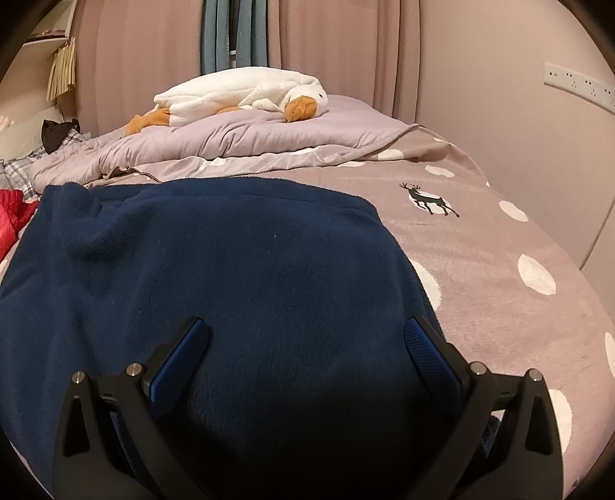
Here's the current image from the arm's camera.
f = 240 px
1. Judging by depth only, is the surface at (191, 226) nearer to the viewer than the surface at (303, 103)? Reply YES or NO.
YES.
2. Is the surface at (436, 151) nearer the camera than the surface at (187, 418), or is it the reverse?
surface at (187, 418)
3. How far is the surface at (339, 367) from where the picture was taken in inches?
3.7
4. From where this photo was taken, how far away is the surface at (474, 262) in inches?
8.0
5. Give the depth of the surface at (296, 377) relative to the camera. (in inches)
3.6
6. what is distance between the surface at (296, 377) and the surface at (191, 226)
(in inches)
4.2
